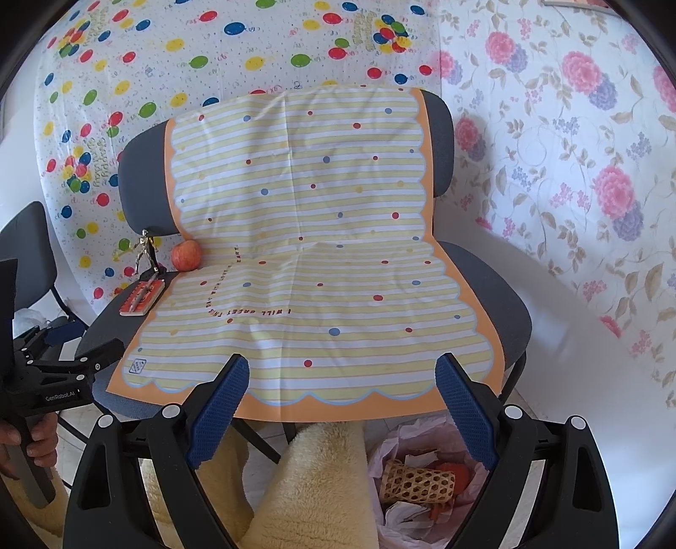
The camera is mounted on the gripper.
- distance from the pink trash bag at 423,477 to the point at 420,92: 78.2 cm
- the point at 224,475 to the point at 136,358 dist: 23.6 cm
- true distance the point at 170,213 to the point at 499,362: 68.1 cm
